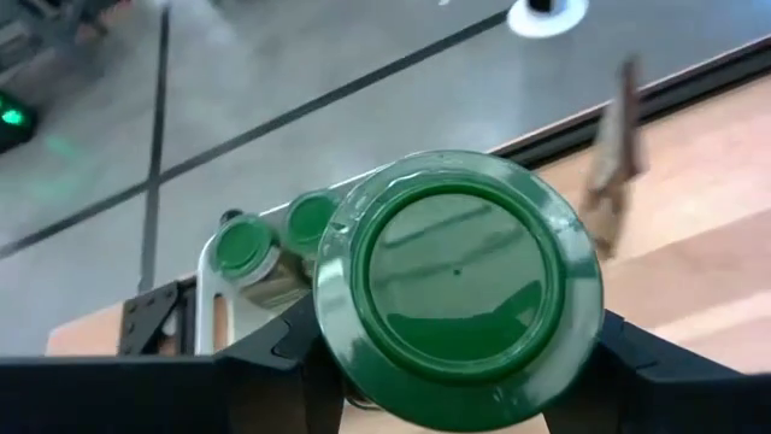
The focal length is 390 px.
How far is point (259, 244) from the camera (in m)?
0.24
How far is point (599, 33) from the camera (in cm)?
147.7
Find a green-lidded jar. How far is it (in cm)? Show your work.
Location: (459, 285)
Edges: (316, 291), (601, 291)
Size in pixels = 601 - 316 = 285 px
True size ~ 4.8 cm
Depth = focal length * true size / size in pixels = 390 * 4.8 / 285 = 6.6 cm
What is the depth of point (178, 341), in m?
0.33
